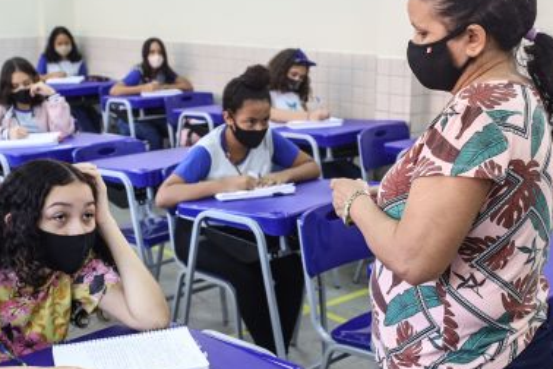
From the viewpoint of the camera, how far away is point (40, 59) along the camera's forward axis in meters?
7.82

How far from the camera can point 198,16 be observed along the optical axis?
6710 mm

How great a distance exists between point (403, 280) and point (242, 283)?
68.3 inches

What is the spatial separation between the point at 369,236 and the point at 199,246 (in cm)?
184

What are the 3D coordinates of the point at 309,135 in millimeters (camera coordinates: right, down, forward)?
(180, -268, 4459)

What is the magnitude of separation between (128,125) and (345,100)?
1704 mm

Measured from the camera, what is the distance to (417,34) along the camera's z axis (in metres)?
1.35

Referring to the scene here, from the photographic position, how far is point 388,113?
511cm

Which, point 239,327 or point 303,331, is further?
point 303,331

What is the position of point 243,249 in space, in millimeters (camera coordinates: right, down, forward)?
(-117, 231, 2865)

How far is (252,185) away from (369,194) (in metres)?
1.71

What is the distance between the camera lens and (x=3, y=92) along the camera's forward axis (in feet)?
15.9

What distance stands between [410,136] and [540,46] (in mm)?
3554

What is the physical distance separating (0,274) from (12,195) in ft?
0.57

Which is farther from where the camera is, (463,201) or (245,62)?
(245,62)

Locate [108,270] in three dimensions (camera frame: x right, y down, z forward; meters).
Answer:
(-0.40, 0.20, 1.92)

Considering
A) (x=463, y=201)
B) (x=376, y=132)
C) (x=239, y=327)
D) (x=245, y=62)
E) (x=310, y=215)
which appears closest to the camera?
(x=463, y=201)

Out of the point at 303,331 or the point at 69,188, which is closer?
the point at 69,188

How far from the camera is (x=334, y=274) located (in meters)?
4.47

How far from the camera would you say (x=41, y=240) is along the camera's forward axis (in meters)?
1.75

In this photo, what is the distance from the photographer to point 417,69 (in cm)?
138

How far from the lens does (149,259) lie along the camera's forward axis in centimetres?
372

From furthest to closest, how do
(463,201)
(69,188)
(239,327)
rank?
(239,327) → (69,188) → (463,201)
